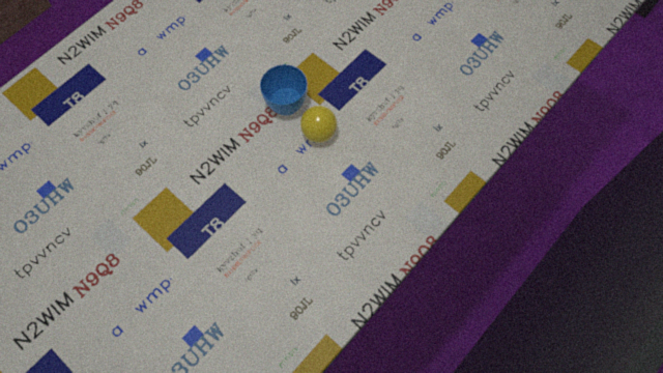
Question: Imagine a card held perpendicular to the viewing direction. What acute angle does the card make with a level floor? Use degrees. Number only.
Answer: 23

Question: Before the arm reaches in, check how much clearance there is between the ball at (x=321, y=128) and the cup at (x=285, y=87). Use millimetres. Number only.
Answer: 17

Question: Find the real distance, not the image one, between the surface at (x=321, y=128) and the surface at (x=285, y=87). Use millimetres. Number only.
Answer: 147

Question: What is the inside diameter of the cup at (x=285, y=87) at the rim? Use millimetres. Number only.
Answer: 83

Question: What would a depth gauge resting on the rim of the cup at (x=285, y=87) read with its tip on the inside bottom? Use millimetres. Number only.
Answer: 58

